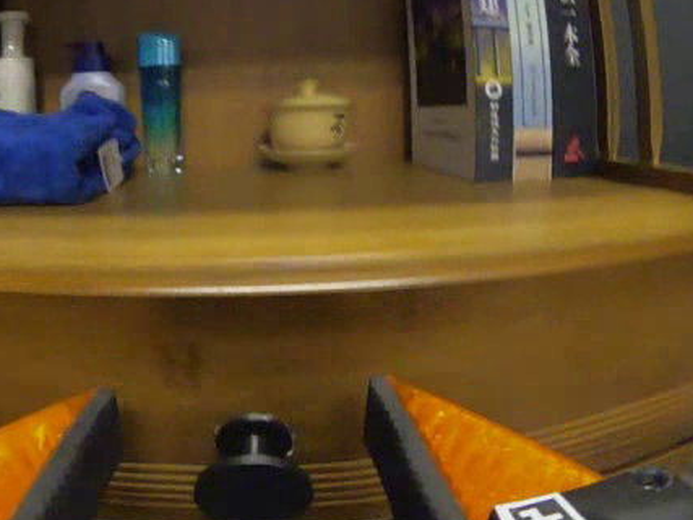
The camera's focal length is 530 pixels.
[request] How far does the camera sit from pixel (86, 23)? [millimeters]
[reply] about 501 mm
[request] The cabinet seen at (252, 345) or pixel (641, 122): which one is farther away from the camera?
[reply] pixel (641, 122)
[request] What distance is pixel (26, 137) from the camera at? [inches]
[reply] about 11.7 in
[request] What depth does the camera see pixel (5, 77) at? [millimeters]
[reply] about 447 mm
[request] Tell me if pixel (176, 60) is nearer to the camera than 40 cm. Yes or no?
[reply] no
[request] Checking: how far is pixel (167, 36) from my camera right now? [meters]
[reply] about 0.478 m
